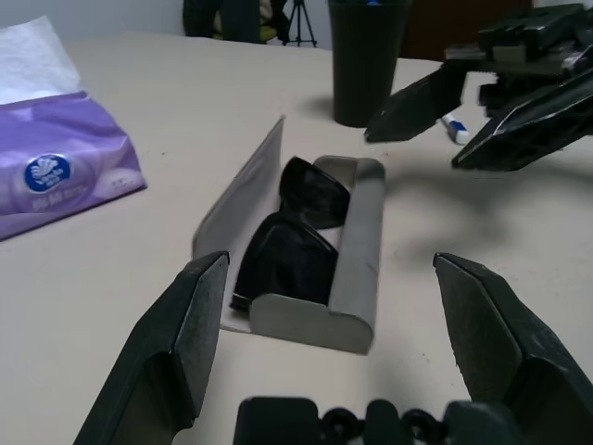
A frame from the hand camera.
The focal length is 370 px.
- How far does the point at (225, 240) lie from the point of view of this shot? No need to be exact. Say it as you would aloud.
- Nineteen centimetres
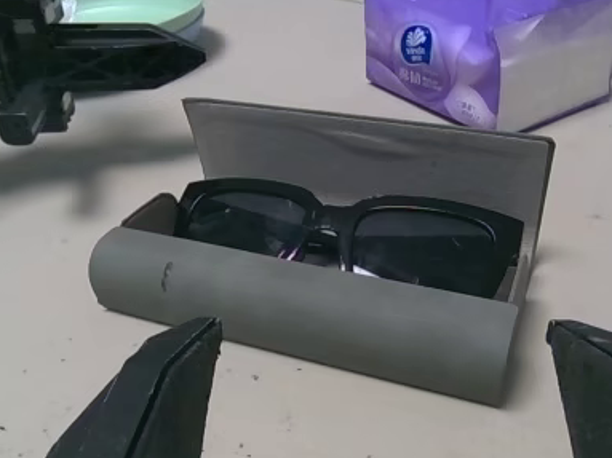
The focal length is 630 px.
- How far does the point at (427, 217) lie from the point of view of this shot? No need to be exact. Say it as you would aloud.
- Twenty-three centimetres
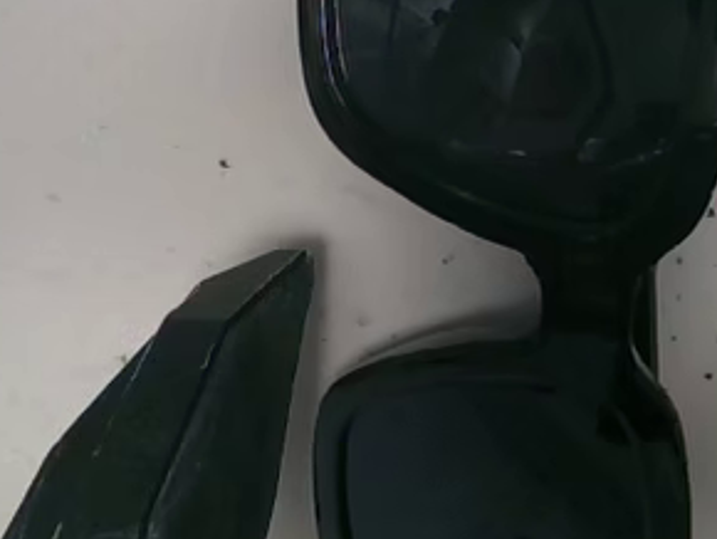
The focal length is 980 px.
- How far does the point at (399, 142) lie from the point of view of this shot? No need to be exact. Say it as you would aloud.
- Eleven centimetres
